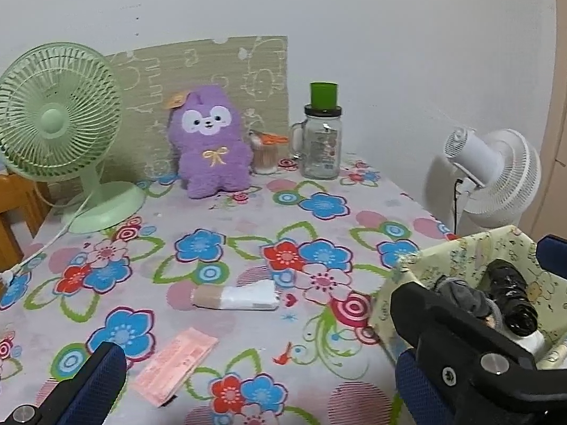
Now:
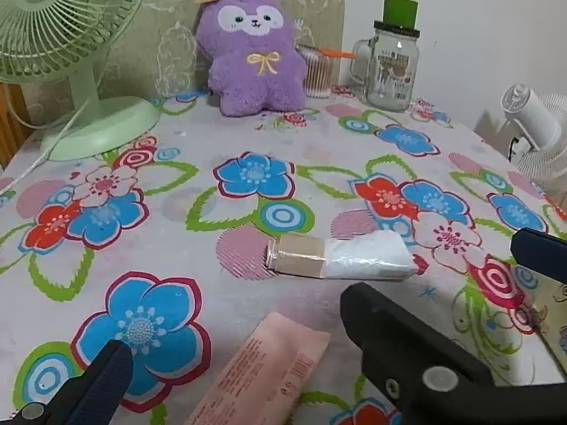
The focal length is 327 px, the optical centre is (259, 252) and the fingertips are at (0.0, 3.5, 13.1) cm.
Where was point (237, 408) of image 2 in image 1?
[161, 370]
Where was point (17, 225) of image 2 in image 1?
[50, 278]
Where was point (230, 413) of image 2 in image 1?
[157, 372]
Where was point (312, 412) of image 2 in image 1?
[200, 376]
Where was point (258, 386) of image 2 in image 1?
[173, 360]
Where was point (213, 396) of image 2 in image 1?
[151, 365]
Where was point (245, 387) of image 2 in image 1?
[166, 361]
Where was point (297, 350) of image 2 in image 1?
[196, 345]
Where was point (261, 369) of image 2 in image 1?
[176, 353]
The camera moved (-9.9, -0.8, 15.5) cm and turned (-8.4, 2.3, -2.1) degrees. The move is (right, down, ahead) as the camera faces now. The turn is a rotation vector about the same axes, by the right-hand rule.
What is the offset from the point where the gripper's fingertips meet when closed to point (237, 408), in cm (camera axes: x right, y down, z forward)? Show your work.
Same point in image 1: (161, 370)
Lens distortion: large, but it has little effect on this depth
Corrected for the turn = (161, 370) rotated by (8.4, -2.3, 2.1) degrees = (147, 316)
Parallax in y = 316 - 408 = -92 px
Pixels from centre = 316 - 252 = 64 px
Depth = (focal length * move down - pixels from centre * move ahead) / parallax = (327 * (-0.8) - 64 * 15.5) / (-92) = (-261.6 - 992) / (-92) = -1253.6 / (-92) = 13.6 cm
Right of the camera ≈ -1.0 cm
Down from the camera ≈ 7.1 cm
Offset = (right, down, depth) - fingertips = (-1.0, 7.1, 13.6) - (0.0, 3.5, 13.1) = (-1.0, 3.6, 0.5) cm
Would the fingertips close on that exact spot? no
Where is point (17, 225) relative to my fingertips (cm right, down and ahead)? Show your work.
Same point in image 1: (50, 278)
Lens distortion: too large to triangulate
Estimated depth ≈ 24.9 cm
Right of the camera ≈ -23.2 cm
Down from the camera ≈ -2.6 cm
Offset = (right, down, depth) - fingertips = (-23.2, -2.6, 24.9) - (0.0, 3.5, 13.1) = (-23.2, -6.1, 11.8) cm
Would the fingertips close on that exact spot? no
